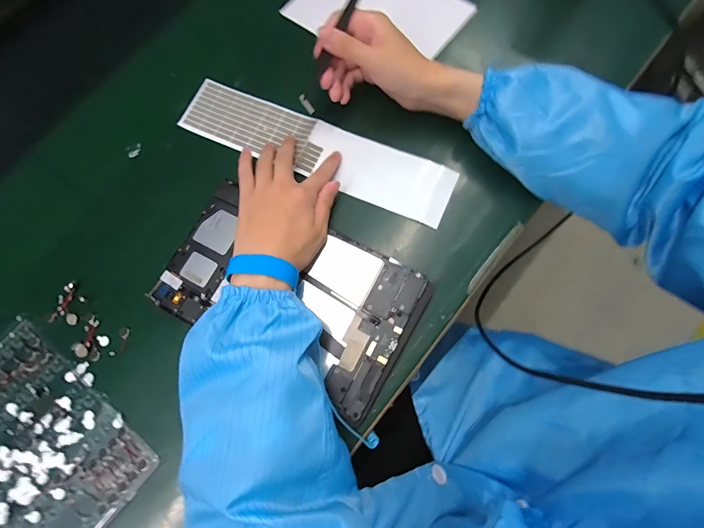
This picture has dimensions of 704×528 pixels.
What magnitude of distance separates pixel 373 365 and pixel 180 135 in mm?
343

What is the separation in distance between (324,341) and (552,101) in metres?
0.307

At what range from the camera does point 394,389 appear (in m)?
0.334

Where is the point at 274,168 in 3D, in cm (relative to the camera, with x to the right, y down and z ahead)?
(-7.8, -9.6, 35.4)

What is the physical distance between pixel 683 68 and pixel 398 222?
758 mm

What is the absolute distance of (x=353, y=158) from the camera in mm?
391

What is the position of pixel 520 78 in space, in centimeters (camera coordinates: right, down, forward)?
(15.5, -17.1, 32.5)

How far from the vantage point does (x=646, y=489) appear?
21.2 centimetres

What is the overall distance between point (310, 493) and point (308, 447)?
0.134 feet

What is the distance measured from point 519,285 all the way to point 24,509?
114.6 cm

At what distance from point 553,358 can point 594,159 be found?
302 millimetres

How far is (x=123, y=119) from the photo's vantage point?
1.488 feet

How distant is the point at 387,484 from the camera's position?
434 mm

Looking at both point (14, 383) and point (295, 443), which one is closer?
point (295, 443)

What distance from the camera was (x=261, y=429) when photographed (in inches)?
9.65

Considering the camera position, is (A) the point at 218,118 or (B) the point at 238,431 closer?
(B) the point at 238,431

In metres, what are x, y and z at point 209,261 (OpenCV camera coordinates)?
(-0.145, -0.003, 0.358)

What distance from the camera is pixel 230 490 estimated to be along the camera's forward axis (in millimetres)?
235

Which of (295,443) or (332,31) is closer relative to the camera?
(295,443)

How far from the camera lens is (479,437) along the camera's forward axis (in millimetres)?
363

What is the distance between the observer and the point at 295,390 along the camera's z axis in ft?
0.838
